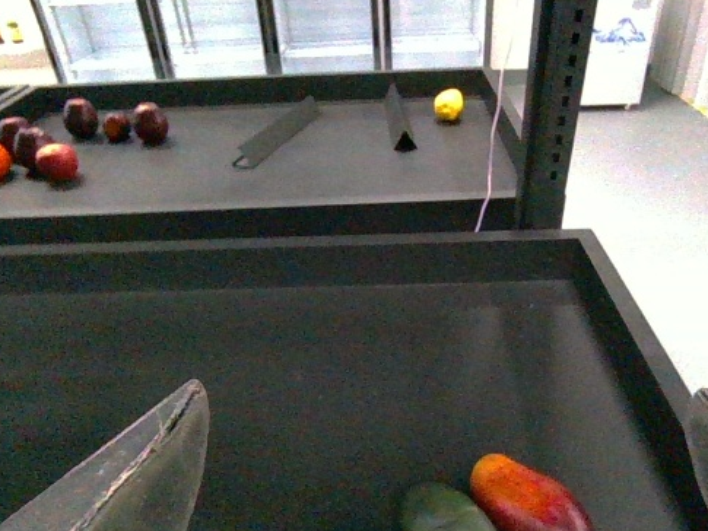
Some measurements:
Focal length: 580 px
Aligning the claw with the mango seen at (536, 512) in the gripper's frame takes 4 inches right and 13 inches down.
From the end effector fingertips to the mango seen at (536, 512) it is 17 inches.
